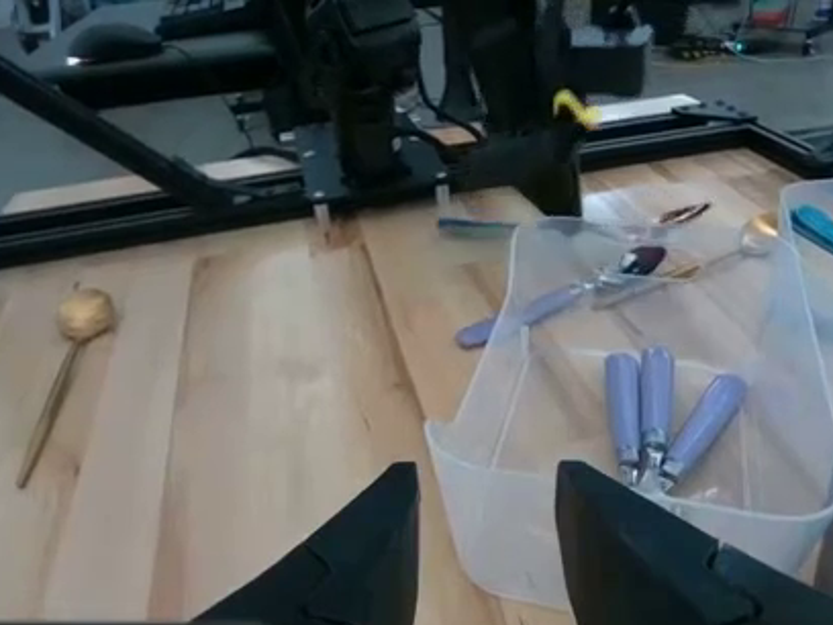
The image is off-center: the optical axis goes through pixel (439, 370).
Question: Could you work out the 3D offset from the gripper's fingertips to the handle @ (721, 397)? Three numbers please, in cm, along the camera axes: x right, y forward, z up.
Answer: [13.9, 23.5, 0.5]

